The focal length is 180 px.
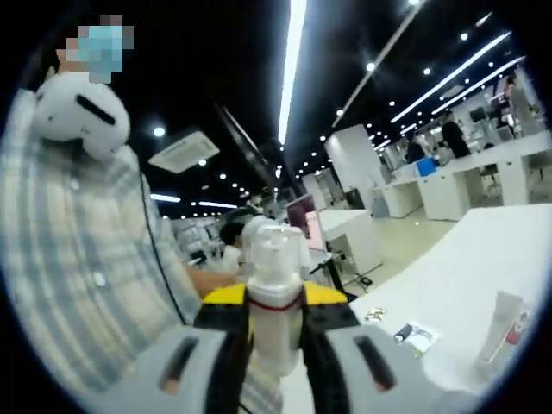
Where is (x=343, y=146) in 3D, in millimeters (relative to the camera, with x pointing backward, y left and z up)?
(-4505, -1832, 1624)

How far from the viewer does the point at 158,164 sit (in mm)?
2486

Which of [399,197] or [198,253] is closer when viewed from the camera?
[399,197]

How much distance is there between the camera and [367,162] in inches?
172.62

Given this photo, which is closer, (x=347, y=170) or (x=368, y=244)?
(x=368, y=244)

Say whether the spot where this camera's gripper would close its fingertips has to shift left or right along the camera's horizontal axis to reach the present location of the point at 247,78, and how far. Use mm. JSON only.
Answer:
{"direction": "left", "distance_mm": 389}

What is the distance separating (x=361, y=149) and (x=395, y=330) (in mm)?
4972

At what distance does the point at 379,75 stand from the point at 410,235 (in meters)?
3.065

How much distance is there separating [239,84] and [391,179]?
349.6cm

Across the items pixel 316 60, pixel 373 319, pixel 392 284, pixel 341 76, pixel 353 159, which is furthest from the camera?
pixel 353 159

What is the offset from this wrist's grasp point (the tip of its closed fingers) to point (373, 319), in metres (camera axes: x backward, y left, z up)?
(-0.279, -0.278, -0.286)

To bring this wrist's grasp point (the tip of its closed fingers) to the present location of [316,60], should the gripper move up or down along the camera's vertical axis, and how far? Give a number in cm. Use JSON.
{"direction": "up", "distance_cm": 214.2}

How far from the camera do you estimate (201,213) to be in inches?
227.20

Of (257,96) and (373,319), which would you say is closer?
(373,319)

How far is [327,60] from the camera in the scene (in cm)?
195.6

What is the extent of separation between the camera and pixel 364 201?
4.397 meters

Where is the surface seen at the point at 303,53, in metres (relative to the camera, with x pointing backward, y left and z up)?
(-1.757, -0.357, 2.021)

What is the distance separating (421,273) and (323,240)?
16.43 inches

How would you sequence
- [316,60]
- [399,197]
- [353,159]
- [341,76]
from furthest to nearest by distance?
1. [353,159]
2. [399,197]
3. [341,76]
4. [316,60]

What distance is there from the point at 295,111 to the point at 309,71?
1.117m

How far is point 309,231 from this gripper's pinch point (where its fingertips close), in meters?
0.621

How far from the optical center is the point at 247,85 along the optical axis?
2101 mm

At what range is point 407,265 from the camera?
5.288ft

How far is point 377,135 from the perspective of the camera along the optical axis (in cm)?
477.5

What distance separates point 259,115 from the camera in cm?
292.8

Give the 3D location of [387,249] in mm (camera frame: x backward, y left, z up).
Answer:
(-2261, -1647, -649)

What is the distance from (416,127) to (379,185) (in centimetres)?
322.2
